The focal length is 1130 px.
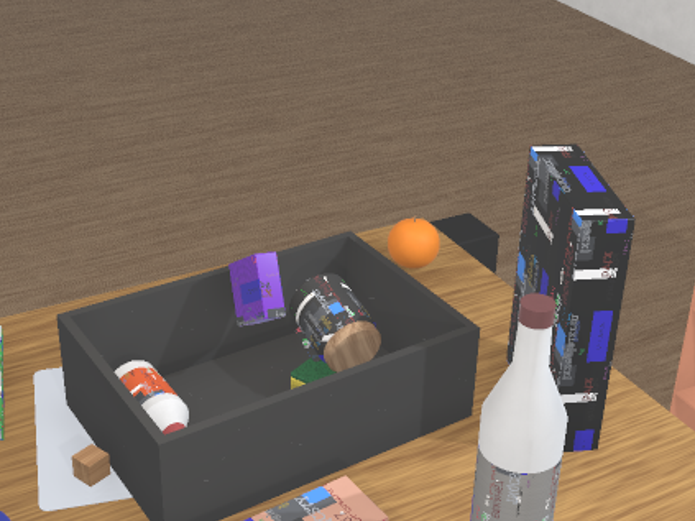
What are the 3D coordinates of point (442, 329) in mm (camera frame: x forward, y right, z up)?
(1280, 108, -78)

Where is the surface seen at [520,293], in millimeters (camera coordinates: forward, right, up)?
(1322, 203, -39)

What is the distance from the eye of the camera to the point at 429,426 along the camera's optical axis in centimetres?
126.0

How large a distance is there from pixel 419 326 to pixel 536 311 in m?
0.401

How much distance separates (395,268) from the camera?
1343 mm

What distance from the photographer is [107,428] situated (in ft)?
3.877

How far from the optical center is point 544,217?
121.4 centimetres

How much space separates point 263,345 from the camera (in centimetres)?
140.4

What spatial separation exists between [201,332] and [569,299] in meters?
0.449

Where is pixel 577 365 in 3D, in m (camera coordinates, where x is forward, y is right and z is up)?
(1.184, 0.242, -0.111)

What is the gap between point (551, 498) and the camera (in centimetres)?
101.2

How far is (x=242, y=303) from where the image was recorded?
131.0 centimetres

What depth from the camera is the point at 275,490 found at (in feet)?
3.824

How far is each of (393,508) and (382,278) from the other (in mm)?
310

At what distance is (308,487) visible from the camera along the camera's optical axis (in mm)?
1185
